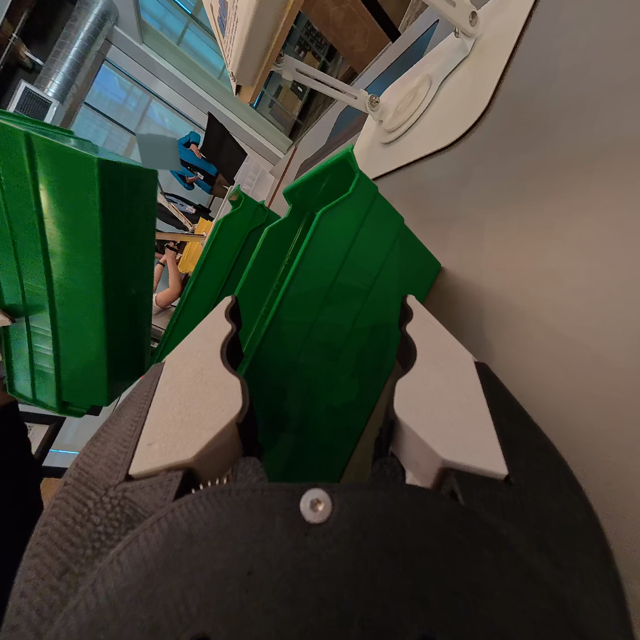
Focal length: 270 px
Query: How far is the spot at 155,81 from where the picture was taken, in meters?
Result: Seen from the camera, the spot at 155,81 lies at a depth of 4.211 m.
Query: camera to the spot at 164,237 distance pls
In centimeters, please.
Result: The depth of the spot at 164,237 is 102.8 cm.
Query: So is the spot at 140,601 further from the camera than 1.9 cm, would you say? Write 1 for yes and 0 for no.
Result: 1
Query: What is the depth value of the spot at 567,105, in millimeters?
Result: The estimated depth of the spot at 567,105 from the camera is 160 mm.
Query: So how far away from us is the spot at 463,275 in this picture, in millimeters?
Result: Relative to the camera, the spot at 463,275 sits at a depth of 174 mm.
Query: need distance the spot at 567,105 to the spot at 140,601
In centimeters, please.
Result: The spot at 140,601 lies at a distance from the spot at 567,105 of about 27.1 cm.
